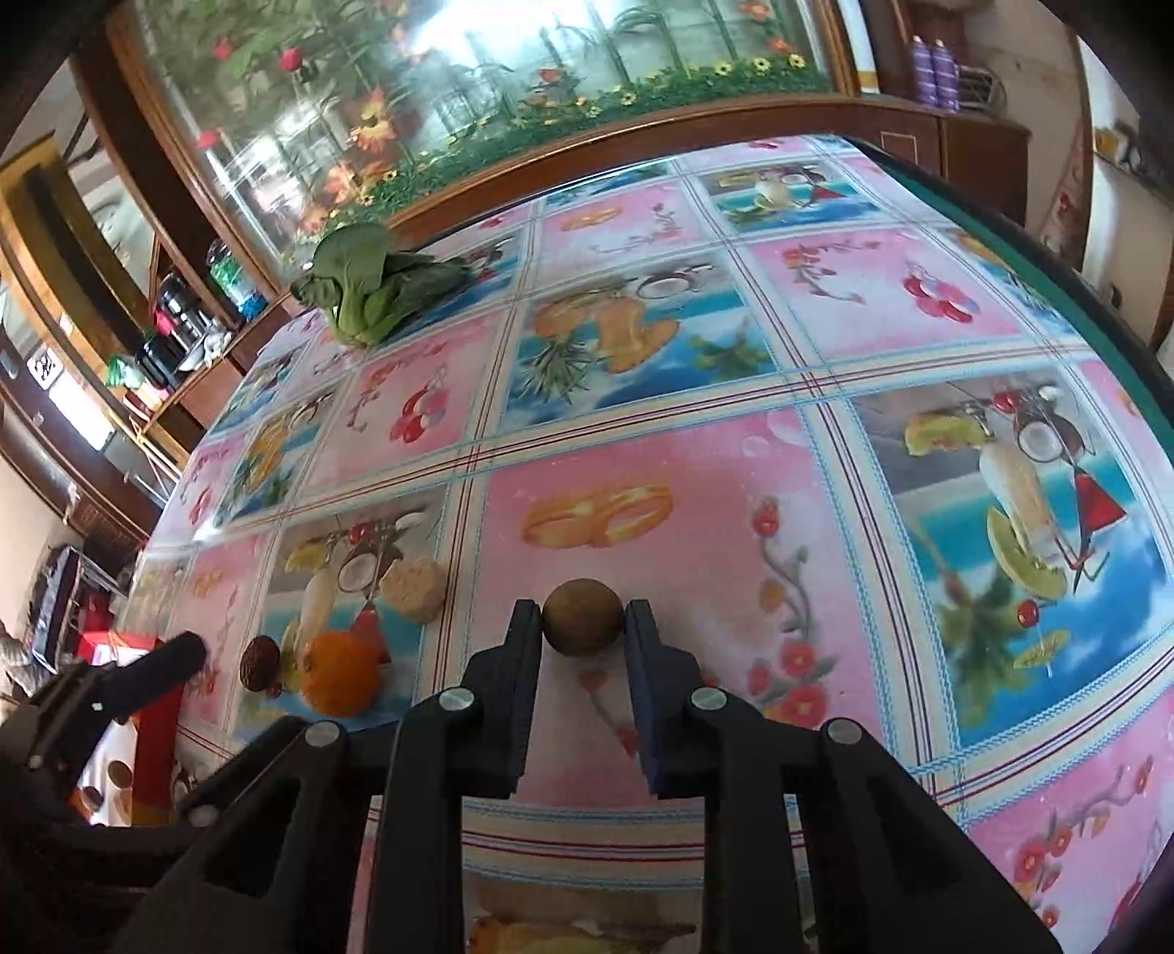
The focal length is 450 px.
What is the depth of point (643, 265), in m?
0.260
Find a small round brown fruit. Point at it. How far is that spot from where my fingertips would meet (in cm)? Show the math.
Where the fingertips would meet: pixel (585, 620), depth ≈ 12.9 cm
Small round brown fruit: pixel (580, 614), depth ≈ 11.8 cm
Ahead = object depth - fingertip depth = 11.8 - 12.9 = -1.1 cm
Right of the fingertips ≈ -0.1 cm
Down from the fingertips ≈ -0.5 cm
Distance = sqrt(ahead^2 + right^2 + down^2) = sqrt((-1.1)^2 + (-0.1)^2 + (-0.5)^2) = 1.2 cm
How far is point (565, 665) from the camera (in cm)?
13.0
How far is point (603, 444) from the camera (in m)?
0.178
